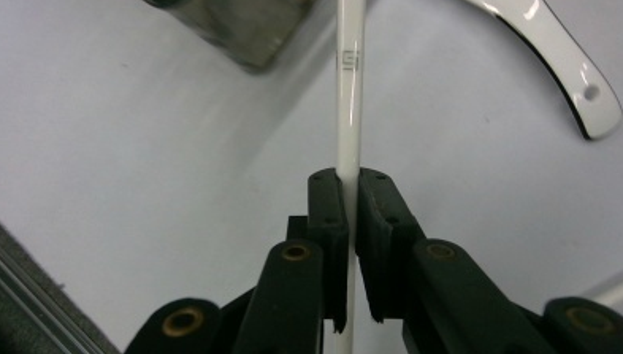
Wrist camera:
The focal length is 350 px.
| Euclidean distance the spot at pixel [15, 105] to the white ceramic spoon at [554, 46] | 287 mm |
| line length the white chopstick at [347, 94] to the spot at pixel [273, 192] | 100 mm |
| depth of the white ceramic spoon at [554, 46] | 144 mm |
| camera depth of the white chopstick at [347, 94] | 83 mm |
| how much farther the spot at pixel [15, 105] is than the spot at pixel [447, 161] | 47 mm |
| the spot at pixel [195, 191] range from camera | 183 mm |
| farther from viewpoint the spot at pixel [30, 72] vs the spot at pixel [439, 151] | the spot at pixel [30, 72] |
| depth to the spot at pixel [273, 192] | 175 mm |
